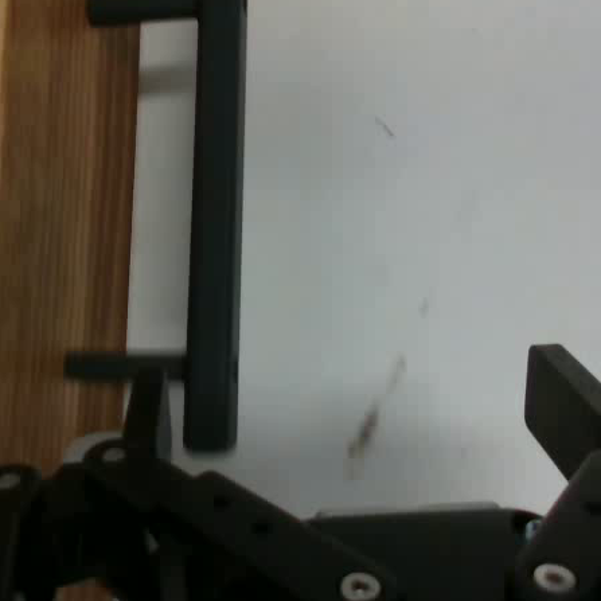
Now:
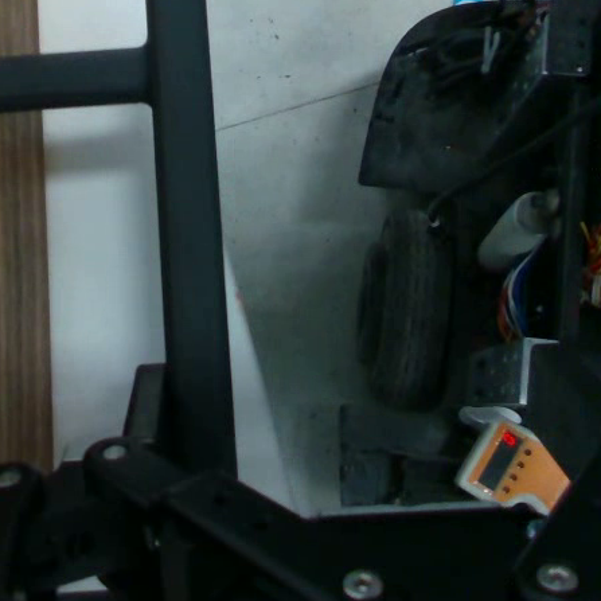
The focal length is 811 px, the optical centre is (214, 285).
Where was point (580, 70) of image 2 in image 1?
out of view
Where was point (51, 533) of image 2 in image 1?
moved
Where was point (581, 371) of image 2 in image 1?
out of view
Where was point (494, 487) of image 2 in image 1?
out of view
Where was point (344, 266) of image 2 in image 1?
out of view
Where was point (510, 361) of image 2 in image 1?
out of view
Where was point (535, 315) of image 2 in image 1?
out of view
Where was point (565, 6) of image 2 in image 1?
out of view
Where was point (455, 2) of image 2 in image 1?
out of view
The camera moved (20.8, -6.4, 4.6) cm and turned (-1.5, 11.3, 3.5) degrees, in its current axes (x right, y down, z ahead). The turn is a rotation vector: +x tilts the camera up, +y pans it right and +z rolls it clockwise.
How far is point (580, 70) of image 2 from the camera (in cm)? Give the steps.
Same point in image 1: out of view, so can't triangulate
Depth ≈ 50.5 cm
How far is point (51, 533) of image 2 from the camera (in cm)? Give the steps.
Same point in image 1: it moved, so can't triangulate
Depth ≈ 12.7 cm
